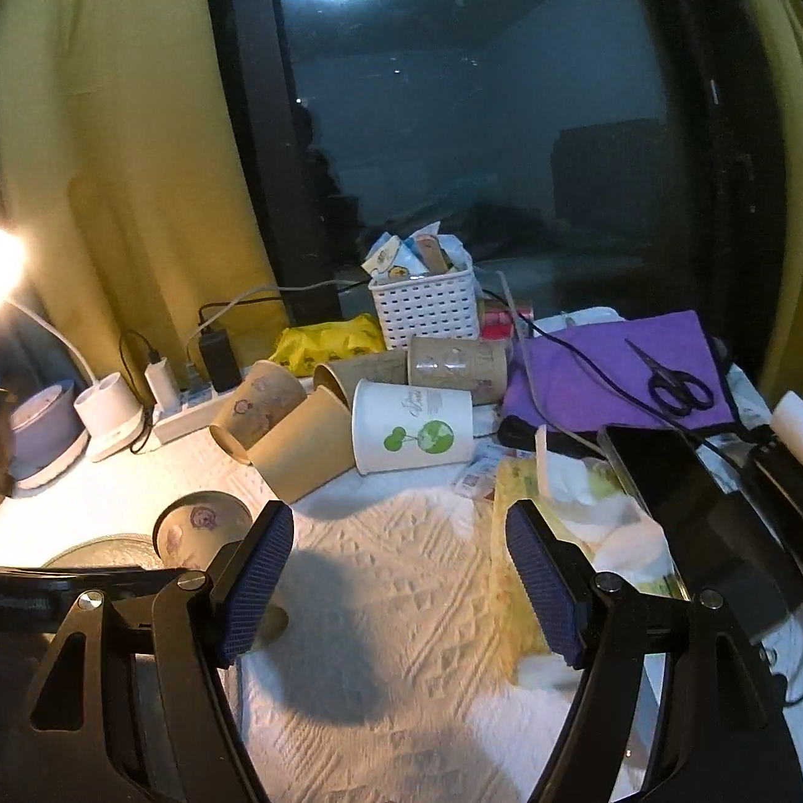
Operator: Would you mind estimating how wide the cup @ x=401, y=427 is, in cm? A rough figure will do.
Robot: 6 cm.
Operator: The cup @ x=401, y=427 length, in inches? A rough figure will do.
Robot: 3 in.
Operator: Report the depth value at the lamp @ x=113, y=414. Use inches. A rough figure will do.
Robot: 17 in.
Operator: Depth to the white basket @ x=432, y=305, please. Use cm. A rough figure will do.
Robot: 36 cm.
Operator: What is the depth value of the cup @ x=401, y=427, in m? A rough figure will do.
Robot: 0.26 m.
